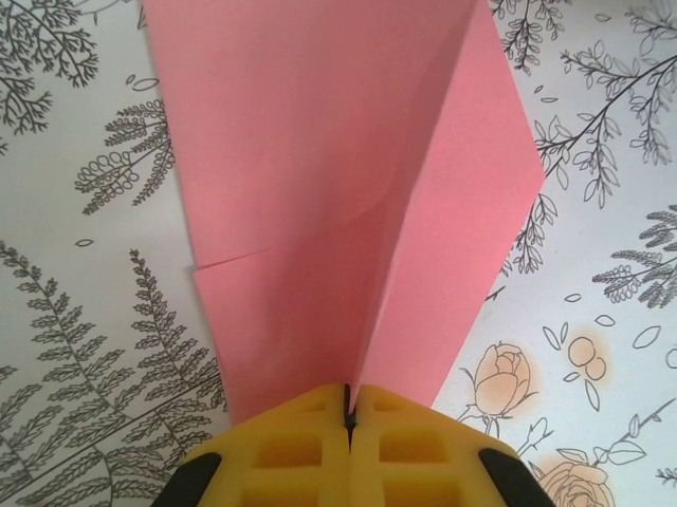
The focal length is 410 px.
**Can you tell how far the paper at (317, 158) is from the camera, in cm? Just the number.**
10.3

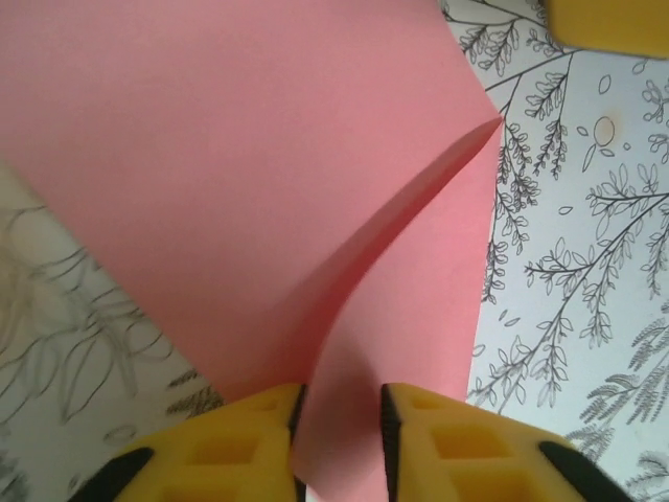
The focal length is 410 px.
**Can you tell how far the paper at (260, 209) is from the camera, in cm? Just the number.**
8.8

